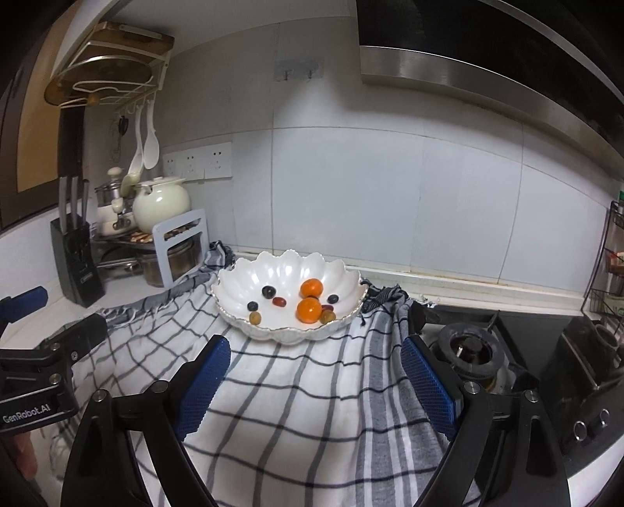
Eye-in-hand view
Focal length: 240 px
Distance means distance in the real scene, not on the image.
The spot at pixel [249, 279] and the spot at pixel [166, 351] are 23 cm apart.
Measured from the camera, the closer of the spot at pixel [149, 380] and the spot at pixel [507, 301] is the spot at pixel [149, 380].
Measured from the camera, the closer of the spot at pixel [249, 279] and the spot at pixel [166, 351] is the spot at pixel [166, 351].
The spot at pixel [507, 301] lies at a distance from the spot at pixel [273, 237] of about 64 cm.
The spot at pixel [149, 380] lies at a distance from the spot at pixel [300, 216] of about 46 cm.
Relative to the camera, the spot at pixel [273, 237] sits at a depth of 59 cm.
